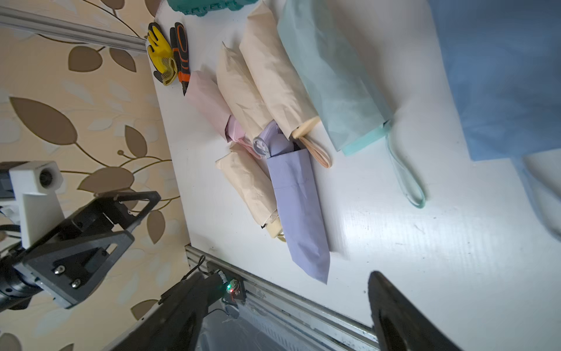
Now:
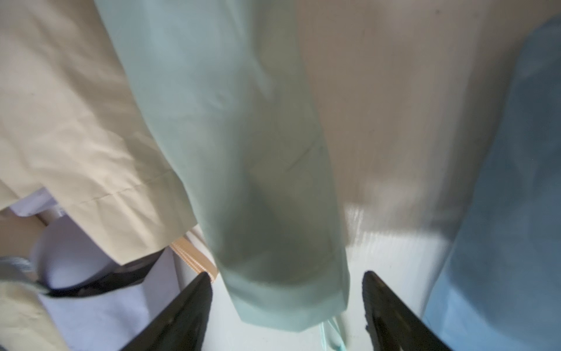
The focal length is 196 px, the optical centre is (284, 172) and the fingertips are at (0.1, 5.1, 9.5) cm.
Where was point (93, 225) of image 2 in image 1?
[283, 121]
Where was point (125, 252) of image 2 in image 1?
[292, 126]
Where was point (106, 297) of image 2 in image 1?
[287, 155]
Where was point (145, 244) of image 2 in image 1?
[298, 121]
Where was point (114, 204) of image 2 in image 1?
[289, 110]
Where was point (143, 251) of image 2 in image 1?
[298, 124]
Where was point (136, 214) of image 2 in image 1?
[295, 111]
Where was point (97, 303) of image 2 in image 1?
[284, 158]
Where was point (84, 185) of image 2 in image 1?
[280, 109]
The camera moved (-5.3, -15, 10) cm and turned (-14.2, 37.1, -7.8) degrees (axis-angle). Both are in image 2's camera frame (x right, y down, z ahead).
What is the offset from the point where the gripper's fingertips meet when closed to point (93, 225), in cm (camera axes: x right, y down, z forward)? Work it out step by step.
Match in image 1: (283, 121)
Lens distortion: small
Without the rotation = (283, 121) rotated by (14.2, -37.1, 7.8) degrees = (139, 30)
Shift in y = 30 − 225 = -195 px
Pixels from centre = 30 − 172 = -142 px
Depth = (focal length × move down − pixels from centre × move ahead) / shift = (196 × (-15) − (-142) × 10) / (-195) = (-2940 − (-1420)) / (-195) = -1520 / (-195) = 7.8 cm
Right of the camera = (x − centre x) × depth / focal length = (93 − 284) × 7.8 / 196 = -7.6 cm
Down from the camera = (y − centre y) × depth / focal length = (225 − 172) × 7.8 / 196 = 2.1 cm
Offset = (right, down, depth) − fingertips = (-7.6, 2.1, 7.8) − (0.1, 5.1, 9.5) = (-7.7, -3.0, -1.7) cm
Between the fingers? no
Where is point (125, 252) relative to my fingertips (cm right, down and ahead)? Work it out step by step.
Match in image 1: (292, 126)
Lens distortion: small
Without the rotation = (292, 126) rotated by (14.2, -37.1, 7.8) degrees = (154, 43)
Shift in y = 43 − 252 = -209 px
Pixels from centre = 43 − 172 = -129 px
Depth = (focal length × move down − pixels from centre × move ahead) / shift = (196 × (-15) − (-129) × 10) / (-209) = (-2940 − (-1290)) / (-209) = -1650 / (-209) = 7.9 cm
Right of the camera ≈ -6.4 cm
Down from the camera ≈ 3.0 cm
Offset = (right, down, depth) − fingertips = (-6.4, 3.0, 7.9) − (0.1, 5.1, 9.5) = (-6.5, -2.1, -1.6) cm
Between the fingers? no
